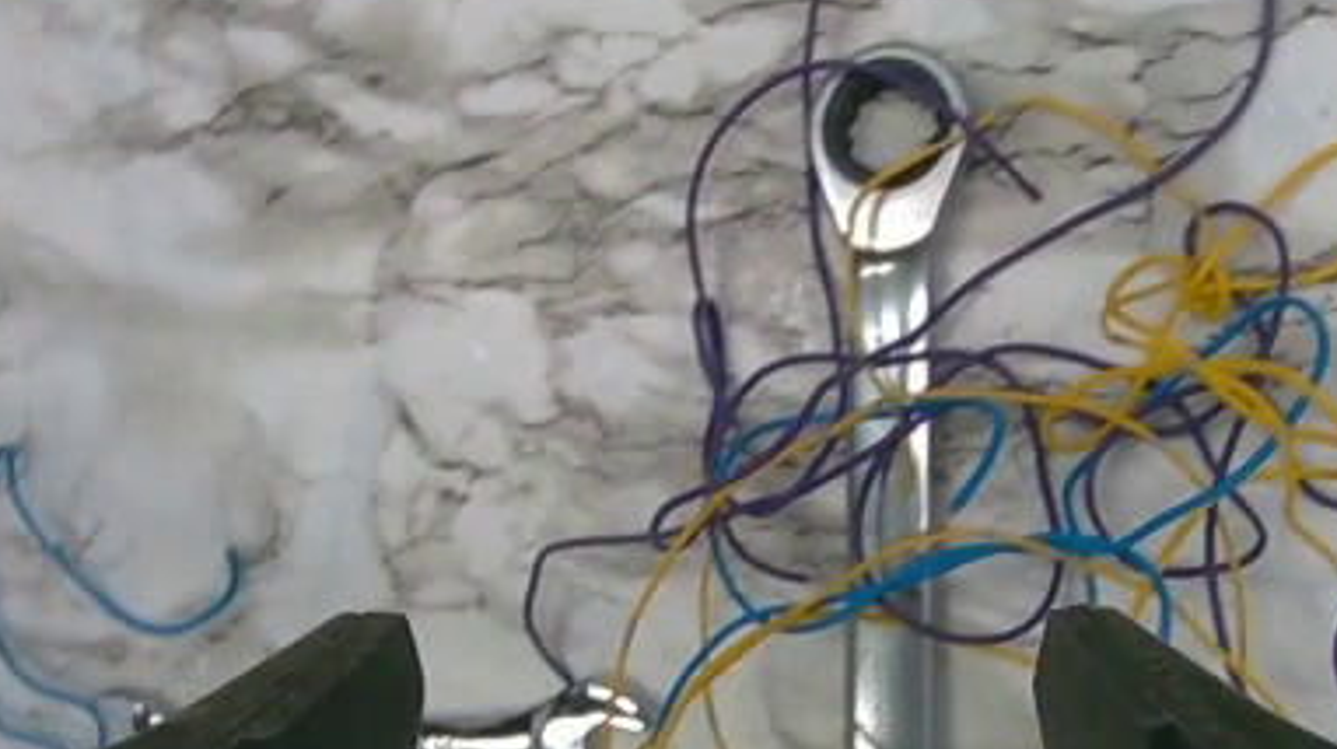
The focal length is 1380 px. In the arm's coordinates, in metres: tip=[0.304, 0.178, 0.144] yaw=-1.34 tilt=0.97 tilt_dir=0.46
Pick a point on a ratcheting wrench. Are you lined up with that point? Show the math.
Ratcheting wrench: pixel (883, 628)
Spot straight below the gripper: (948, 597)
Offset right in the picture ≈ -0.013 m
Offset up in the picture ≈ -0.005 m
Picture right, in the arm's axes = (cos(yaw), sin(yaw)) = (cos(-1.34), sin(-1.34)) = (0.229, -0.973)
Picture up, in the arm's axes = (-sin(yaw), cos(yaw)) = (0.973, 0.229)
Move = offset right × picture right + offset up × picture up = -0.013 × (0.229, -0.973) + (-0.005) × (0.973, 0.229) = (-0.008, 0.012) m
Goal = tip + move = (0.304, 0.178) + (-0.008, 0.012) = (0.296, 0.190) m
Length of the move = √((-0.008)² + 0.012²) = 0.014 m
Lined up (within 0.02 m)? 0.014 < 0.02, so yes
